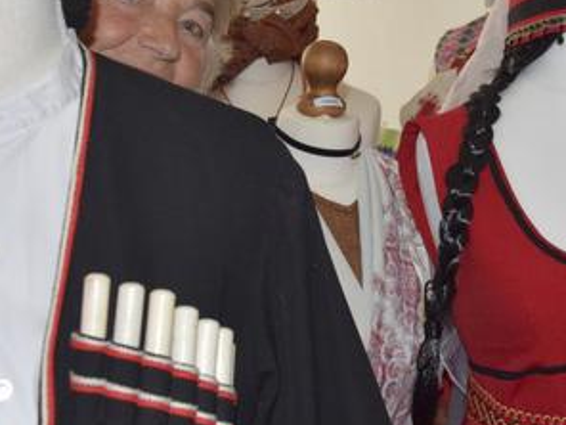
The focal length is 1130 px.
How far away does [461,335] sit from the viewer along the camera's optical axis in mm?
1536

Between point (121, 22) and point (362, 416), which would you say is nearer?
point (362, 416)

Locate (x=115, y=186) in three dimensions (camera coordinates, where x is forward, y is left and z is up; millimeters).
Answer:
(922, 130, 21)

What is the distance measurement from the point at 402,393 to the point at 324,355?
0.62 m

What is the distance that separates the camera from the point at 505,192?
4.78 ft

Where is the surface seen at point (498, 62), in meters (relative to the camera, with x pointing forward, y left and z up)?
(1.61, -0.31, 0.22)

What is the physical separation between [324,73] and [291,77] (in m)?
1.17

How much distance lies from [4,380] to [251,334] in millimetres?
199

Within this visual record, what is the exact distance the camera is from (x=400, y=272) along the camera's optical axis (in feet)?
5.19

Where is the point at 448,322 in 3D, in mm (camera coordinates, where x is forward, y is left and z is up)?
(1554, -228, -152)

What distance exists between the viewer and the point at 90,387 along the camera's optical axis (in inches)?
34.7

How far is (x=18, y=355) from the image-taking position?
0.88 meters

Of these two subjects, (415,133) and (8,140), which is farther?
(415,133)

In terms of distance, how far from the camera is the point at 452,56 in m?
2.43

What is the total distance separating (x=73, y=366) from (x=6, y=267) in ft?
0.29

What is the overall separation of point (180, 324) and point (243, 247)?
0.09m

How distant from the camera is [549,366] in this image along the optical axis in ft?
4.73

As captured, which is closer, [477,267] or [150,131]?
[150,131]

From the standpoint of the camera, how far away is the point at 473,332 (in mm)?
1499

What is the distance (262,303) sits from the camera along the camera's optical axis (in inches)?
38.0

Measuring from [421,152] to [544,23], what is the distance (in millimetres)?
249
